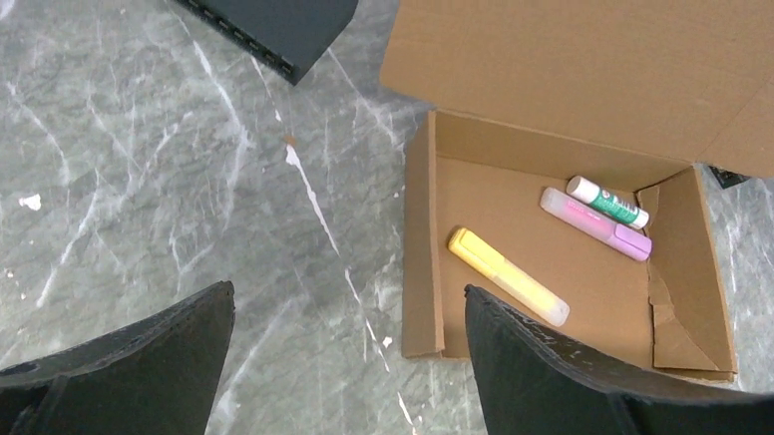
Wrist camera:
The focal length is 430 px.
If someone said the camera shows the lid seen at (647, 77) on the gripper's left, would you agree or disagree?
disagree

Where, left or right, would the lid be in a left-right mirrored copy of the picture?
left

